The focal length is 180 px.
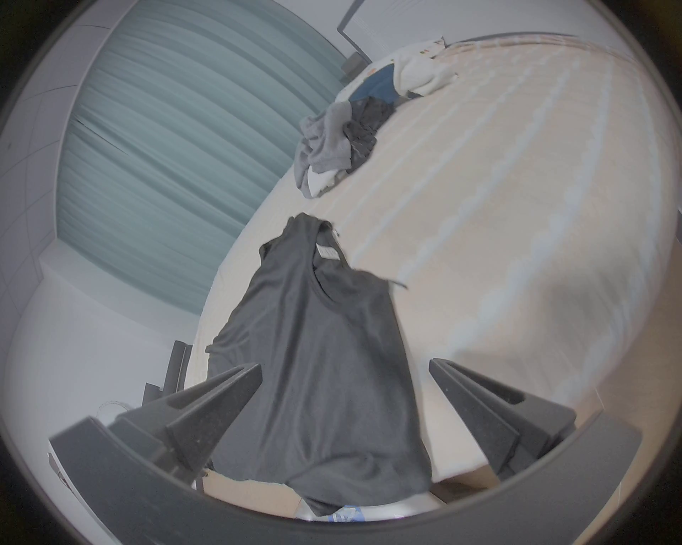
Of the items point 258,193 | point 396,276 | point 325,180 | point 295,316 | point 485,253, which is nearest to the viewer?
point 485,253

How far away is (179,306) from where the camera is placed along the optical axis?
1.985 metres

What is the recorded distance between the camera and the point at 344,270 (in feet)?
0.730

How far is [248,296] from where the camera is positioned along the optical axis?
1.414ft

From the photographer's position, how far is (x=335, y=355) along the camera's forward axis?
0.579 feet

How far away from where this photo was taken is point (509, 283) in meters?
0.097

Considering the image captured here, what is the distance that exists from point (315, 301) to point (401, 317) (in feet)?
0.408

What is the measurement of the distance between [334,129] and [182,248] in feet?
6.641

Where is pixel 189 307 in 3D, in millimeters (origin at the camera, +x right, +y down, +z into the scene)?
(-2058, 477, 2050)

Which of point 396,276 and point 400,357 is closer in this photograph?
point 400,357

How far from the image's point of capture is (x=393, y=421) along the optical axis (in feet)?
0.353

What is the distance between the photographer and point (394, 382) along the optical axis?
0.408 feet

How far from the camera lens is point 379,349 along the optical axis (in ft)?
0.484

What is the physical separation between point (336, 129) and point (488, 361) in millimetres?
433

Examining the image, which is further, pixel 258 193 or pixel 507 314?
pixel 258 193

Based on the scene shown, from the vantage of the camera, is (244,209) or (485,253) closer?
(485,253)

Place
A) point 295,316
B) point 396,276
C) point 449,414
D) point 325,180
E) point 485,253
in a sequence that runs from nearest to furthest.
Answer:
1. point 449,414
2. point 485,253
3. point 396,276
4. point 295,316
5. point 325,180

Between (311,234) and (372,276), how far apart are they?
0.549 ft

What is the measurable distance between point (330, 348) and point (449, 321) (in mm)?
119

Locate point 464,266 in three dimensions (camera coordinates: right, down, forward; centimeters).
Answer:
(9.7, -0.5, 12.7)

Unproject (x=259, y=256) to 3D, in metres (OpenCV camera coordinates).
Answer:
(-0.258, -0.051, 0.553)

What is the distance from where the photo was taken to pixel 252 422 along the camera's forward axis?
21.5 centimetres

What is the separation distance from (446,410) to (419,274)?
10.8 cm
